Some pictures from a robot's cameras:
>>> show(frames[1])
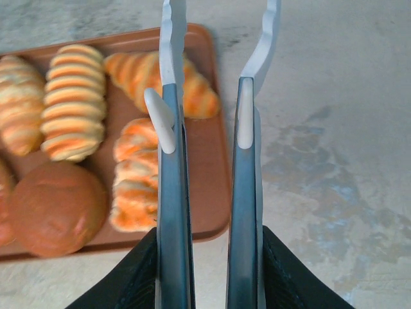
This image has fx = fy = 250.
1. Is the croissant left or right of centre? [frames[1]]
left
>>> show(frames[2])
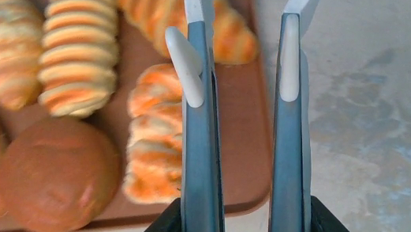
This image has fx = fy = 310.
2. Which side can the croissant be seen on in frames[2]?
left
